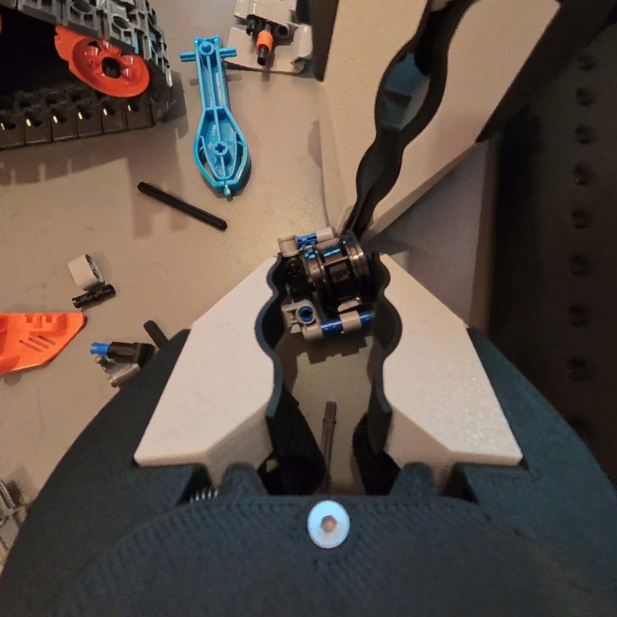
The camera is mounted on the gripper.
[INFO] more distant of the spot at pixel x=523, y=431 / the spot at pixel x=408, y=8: spot at pixel x=408, y=8
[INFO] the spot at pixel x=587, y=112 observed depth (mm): 144
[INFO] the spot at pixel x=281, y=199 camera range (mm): 165
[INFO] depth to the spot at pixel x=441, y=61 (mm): 101
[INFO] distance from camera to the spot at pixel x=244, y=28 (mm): 186
